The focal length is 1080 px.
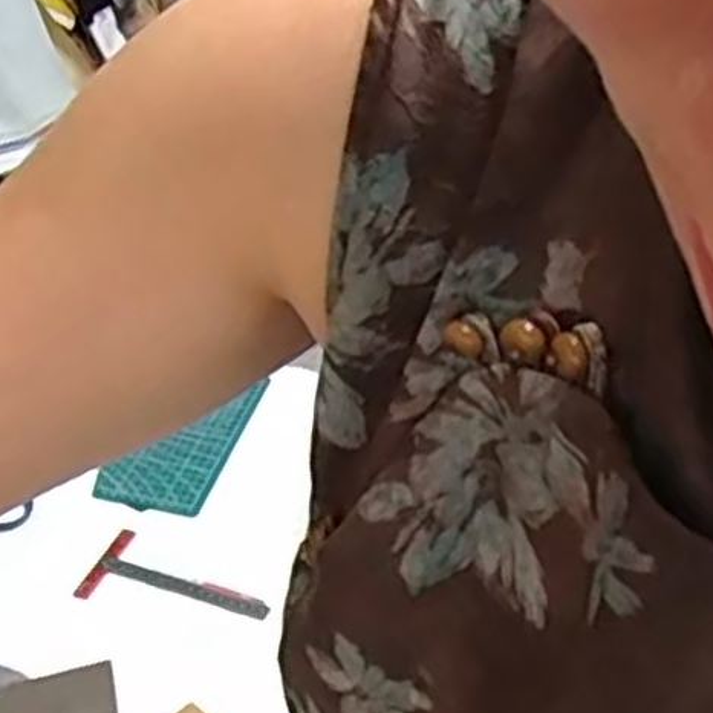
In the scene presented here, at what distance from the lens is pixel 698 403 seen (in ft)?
0.664

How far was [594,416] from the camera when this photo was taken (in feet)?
0.731

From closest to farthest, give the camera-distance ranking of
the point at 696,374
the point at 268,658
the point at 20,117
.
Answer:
1. the point at 696,374
2. the point at 268,658
3. the point at 20,117

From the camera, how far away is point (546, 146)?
229 millimetres

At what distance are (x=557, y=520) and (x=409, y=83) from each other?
10.2 centimetres

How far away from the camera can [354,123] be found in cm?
25.0

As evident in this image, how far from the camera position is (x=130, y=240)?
27.3cm

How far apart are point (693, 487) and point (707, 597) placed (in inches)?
0.83

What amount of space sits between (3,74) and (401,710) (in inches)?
59.44

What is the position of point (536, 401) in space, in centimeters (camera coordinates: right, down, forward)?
(3.9, 1.0, 23.4)

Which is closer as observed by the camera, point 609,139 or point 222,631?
point 609,139

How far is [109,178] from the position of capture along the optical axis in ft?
0.901

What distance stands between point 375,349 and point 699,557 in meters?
0.096

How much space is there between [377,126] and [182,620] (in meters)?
0.738

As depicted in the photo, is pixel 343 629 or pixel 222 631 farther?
pixel 222 631

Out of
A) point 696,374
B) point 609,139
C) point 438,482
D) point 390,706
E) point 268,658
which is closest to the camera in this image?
point 696,374

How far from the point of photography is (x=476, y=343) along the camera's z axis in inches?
9.45

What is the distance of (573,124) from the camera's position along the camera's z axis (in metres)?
0.228

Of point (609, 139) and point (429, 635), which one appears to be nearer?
point (609, 139)

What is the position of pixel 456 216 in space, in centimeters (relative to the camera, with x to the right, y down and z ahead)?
(2.3, -3.3, 25.1)

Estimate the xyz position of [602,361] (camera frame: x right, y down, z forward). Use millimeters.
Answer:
(50, 1, 221)

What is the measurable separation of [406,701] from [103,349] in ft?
0.402

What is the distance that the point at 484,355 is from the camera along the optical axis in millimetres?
242
